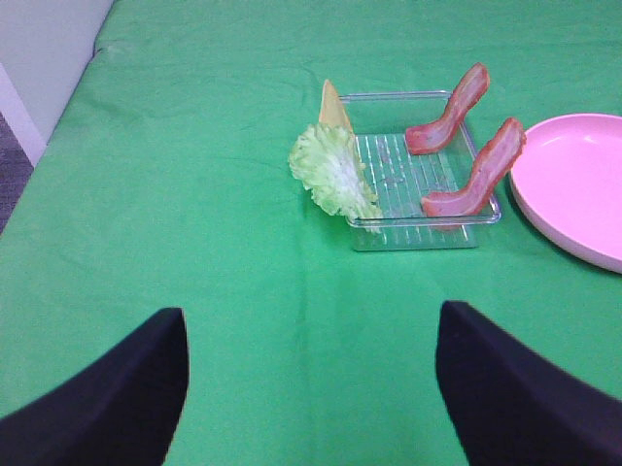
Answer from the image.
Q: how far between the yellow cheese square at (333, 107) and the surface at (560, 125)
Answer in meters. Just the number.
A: 0.256
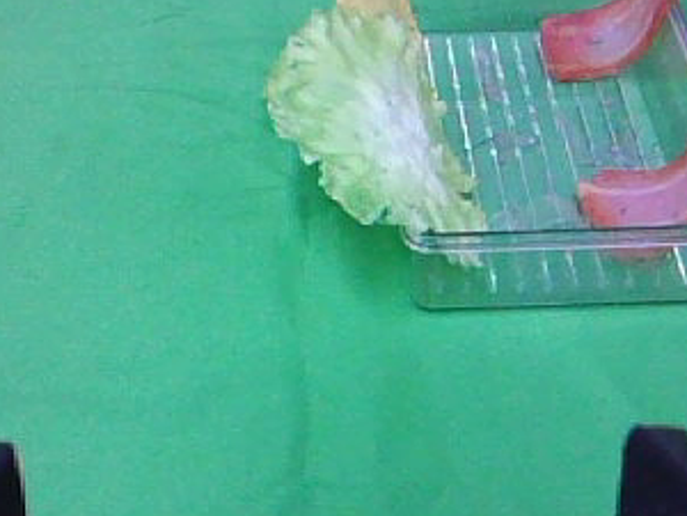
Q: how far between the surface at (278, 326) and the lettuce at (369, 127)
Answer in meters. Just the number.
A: 0.087
